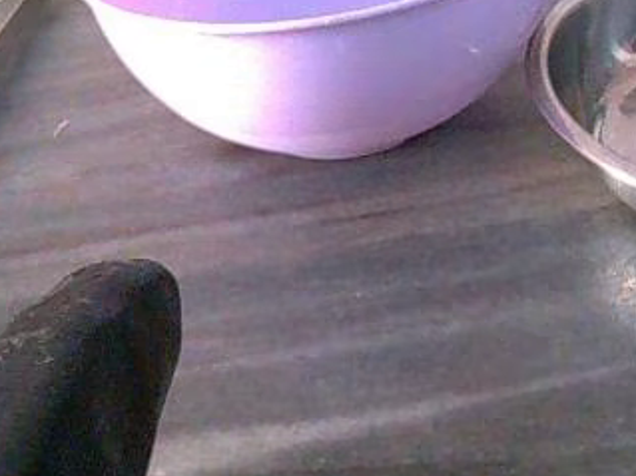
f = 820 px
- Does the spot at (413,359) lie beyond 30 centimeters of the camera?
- no
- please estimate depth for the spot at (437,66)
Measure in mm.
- 195 millimeters
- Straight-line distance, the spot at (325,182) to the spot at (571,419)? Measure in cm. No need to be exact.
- 10 centimeters
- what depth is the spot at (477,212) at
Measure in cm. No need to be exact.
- 21 centimeters
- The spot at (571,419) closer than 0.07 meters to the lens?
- no
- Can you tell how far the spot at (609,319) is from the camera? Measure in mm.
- 179 millimeters
